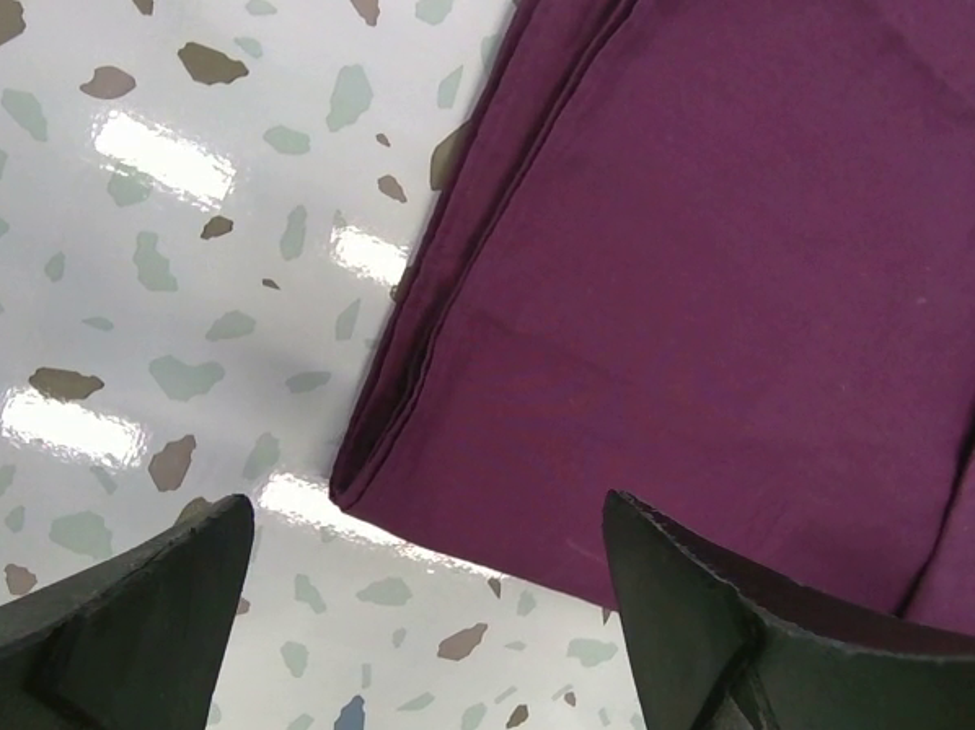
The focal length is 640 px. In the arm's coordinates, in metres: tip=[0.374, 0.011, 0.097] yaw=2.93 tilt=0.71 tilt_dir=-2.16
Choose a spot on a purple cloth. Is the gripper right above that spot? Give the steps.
Purple cloth: at (690, 292)
Spot straight below the gripper: (369, 425)
Offset right in the picture ~ 0.130 m
Offset up in the picture ~ 0.045 m
Picture right, in the arm's axes = (cos(yaw), sin(yaw)) = (cos(2.93), sin(2.93)) = (-0.978, 0.210)
Picture up, in the arm's axes = (-sin(yaw), cos(yaw)) = (-0.210, -0.978)
Move = offset right * picture right + offset up * picture up = 0.130 * (-0.978, 0.210) + 0.045 * (-0.210, -0.978) = (-0.137, -0.017) m
New position = tip + move = (0.374, 0.011) + (-0.137, -0.017) = (0.237, -0.006) m
Length of the move = sqrt((-0.137)**2 + (-0.017)**2) = 0.138 m
Lined up (within 0.02 m)? 0.138 >= 0.02, so no
